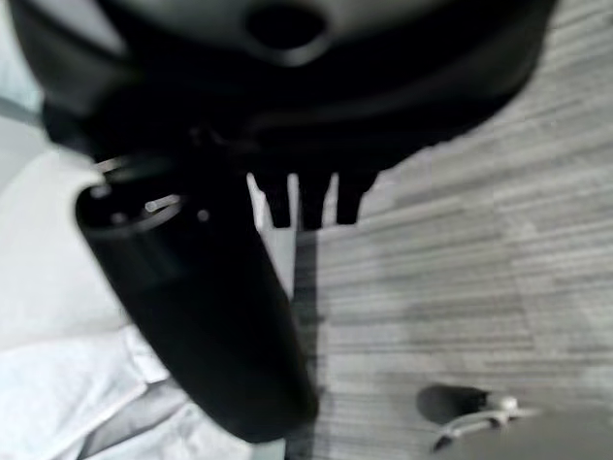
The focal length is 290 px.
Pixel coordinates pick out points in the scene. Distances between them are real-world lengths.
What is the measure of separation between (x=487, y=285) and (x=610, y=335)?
19.0 centimetres

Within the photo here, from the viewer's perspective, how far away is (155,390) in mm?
322

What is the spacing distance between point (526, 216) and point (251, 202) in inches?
27.74

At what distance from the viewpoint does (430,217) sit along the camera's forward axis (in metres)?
0.695

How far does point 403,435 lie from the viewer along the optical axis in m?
0.542

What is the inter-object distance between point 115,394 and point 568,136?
904mm

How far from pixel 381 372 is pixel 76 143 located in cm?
66.2

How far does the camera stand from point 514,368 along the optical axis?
0.509 m

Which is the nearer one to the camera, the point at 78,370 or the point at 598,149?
the point at 78,370

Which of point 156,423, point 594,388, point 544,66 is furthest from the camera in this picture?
point 544,66

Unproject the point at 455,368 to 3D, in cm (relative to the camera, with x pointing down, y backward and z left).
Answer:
(26.4, -54.8, -28.4)

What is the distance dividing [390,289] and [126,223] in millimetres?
663

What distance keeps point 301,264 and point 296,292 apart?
8.0 cm

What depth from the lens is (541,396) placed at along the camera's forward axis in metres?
0.476

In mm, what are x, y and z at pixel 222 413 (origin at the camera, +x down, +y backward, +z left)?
(55, -85, 25)

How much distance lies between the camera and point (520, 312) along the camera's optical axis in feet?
1.770

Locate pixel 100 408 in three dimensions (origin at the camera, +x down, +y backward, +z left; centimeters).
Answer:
(17.4, -27.9, 20.1)

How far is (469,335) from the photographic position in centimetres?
56.1

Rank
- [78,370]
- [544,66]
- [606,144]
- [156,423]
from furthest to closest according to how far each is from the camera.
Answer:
[544,66], [606,144], [156,423], [78,370]

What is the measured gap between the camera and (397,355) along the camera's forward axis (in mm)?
603

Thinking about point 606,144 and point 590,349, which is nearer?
point 590,349

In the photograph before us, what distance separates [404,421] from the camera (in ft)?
1.804
